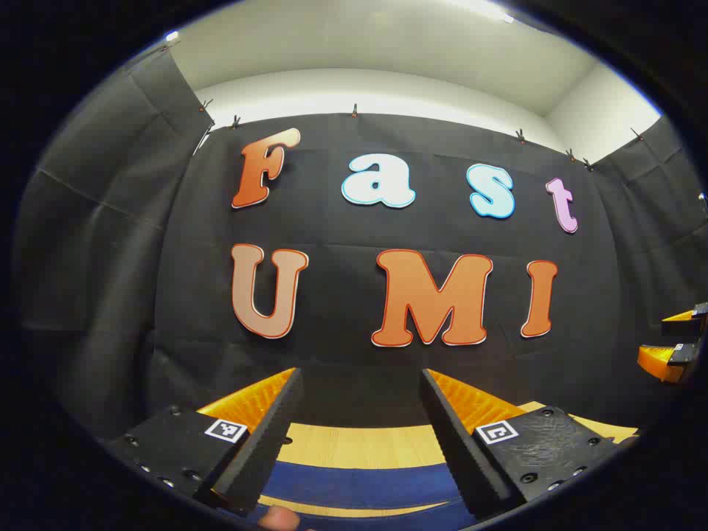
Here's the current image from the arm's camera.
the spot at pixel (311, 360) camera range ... 68.2 centimetres
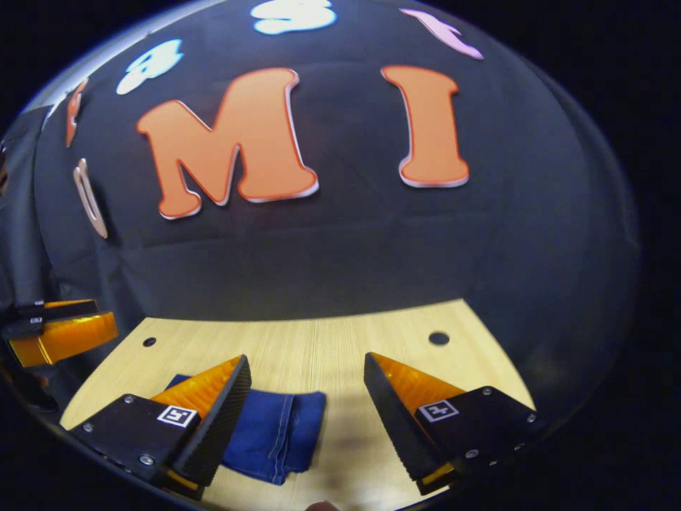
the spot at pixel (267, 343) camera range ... 51.1 centimetres
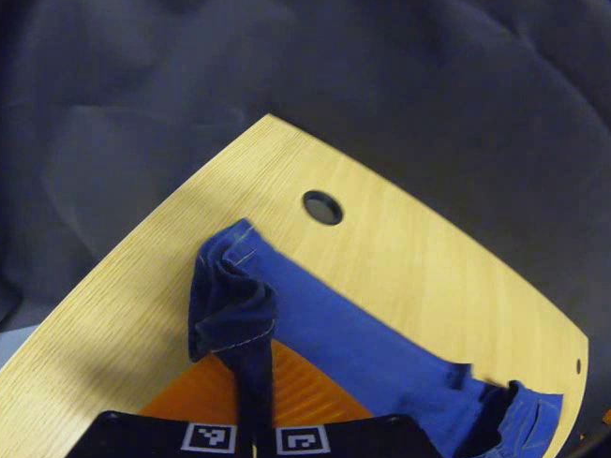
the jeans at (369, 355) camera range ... 23.9 centimetres
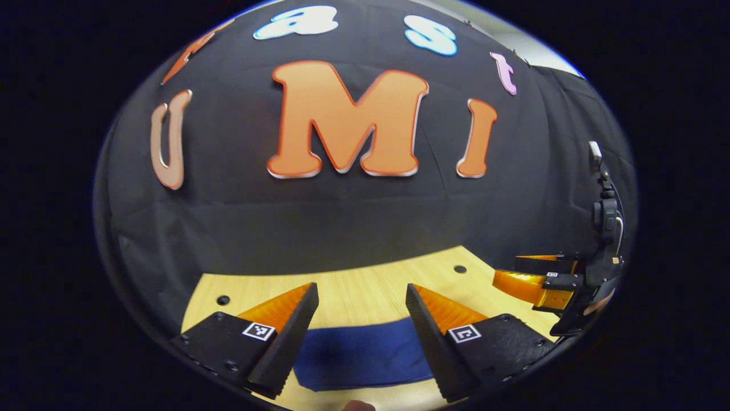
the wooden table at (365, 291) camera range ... 54.0 centimetres
